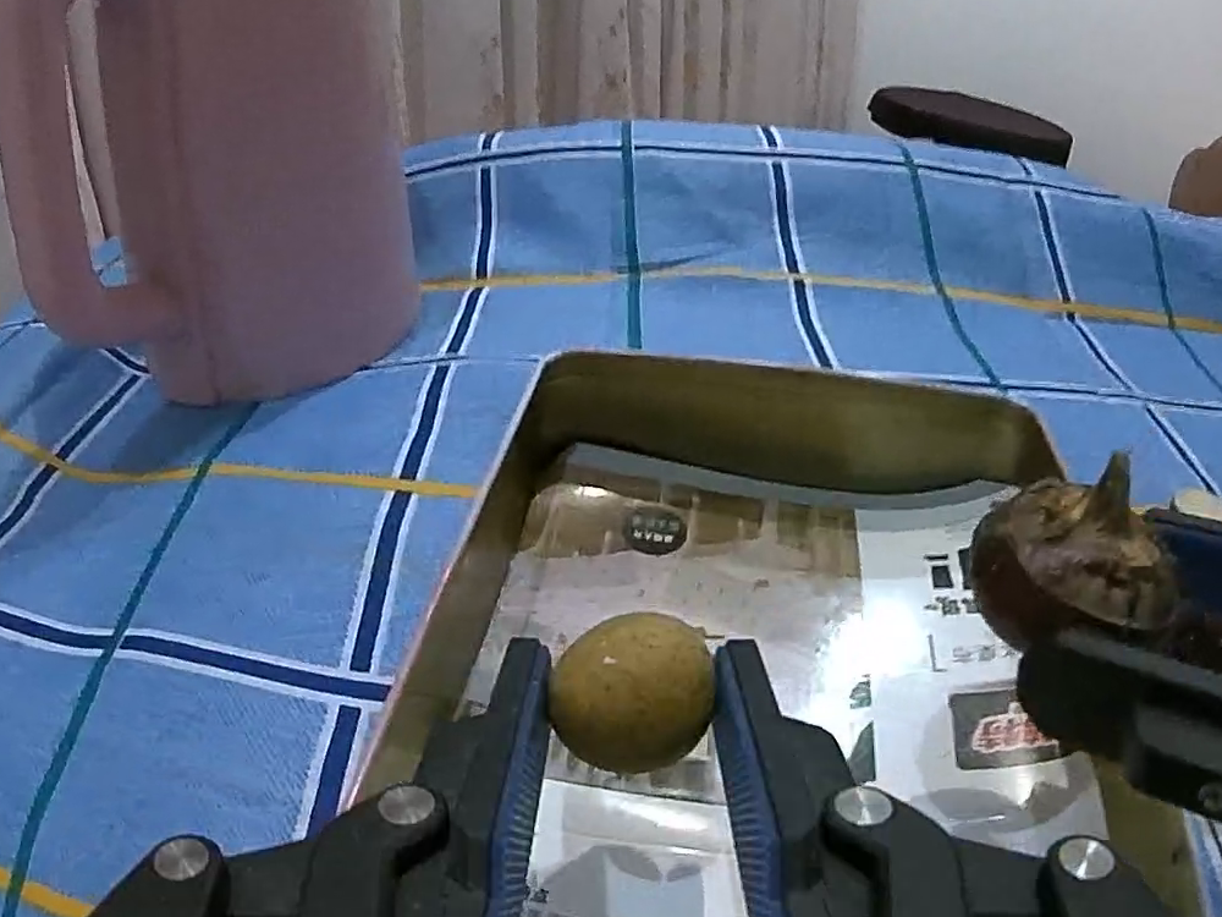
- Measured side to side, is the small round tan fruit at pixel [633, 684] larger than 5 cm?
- no
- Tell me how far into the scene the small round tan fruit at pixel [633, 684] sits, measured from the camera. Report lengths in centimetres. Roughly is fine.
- The camera is 11 cm from the small round tan fruit at pixel [633, 684].
